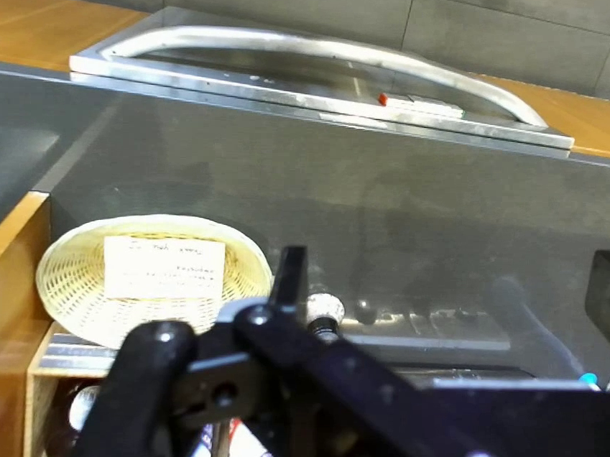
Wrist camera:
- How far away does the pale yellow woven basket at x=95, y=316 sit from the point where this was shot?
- It's about 57.2 cm away.
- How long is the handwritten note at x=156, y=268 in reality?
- It measures roughly 12.4 cm.
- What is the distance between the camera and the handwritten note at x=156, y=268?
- About 58.1 cm.
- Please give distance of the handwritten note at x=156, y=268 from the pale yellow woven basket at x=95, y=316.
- About 8.1 cm apart.
